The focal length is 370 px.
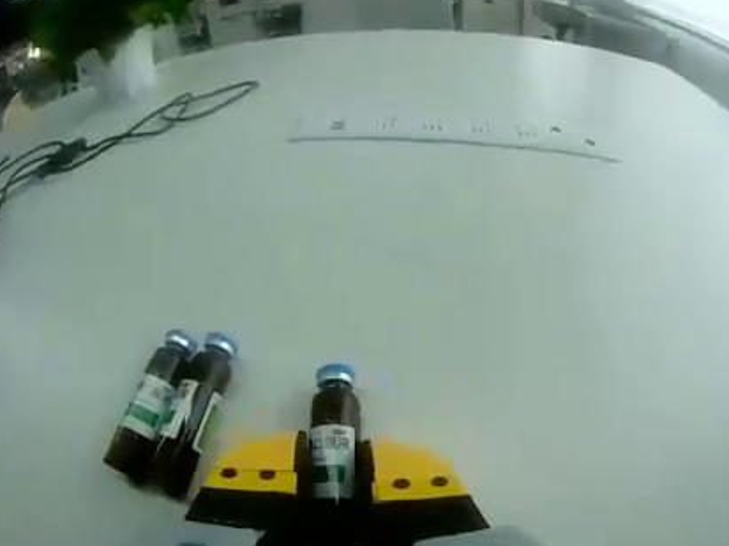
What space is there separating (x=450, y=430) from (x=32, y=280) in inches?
11.99

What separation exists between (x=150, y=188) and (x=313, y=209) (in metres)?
0.159

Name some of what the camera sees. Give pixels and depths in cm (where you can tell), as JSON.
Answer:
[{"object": "black cable", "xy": [113, 140]}, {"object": "tabletop", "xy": [558, 280], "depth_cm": 17.4}, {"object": "green plant", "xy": [106, 7], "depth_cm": 39.5}]

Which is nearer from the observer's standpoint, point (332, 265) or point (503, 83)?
point (332, 265)

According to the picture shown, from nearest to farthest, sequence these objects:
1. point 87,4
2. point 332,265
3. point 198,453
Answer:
point 198,453 → point 332,265 → point 87,4

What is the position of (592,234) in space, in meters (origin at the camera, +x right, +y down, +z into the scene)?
(0.139, -0.022, 0.196)

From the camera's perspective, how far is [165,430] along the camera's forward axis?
0.114 meters

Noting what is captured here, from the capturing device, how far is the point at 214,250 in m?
0.210

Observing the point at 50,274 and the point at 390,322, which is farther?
the point at 50,274

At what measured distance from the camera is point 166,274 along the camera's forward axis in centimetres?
19.8

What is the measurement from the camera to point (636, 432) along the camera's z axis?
0.113 meters

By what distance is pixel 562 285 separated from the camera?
171 mm

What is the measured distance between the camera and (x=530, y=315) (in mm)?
161

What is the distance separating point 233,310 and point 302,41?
712mm

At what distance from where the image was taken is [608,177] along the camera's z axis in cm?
23.8

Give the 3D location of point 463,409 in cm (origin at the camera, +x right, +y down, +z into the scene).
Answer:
(3.8, 5.2, 13.4)

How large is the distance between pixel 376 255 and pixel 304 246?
0.135ft

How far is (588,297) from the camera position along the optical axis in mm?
164
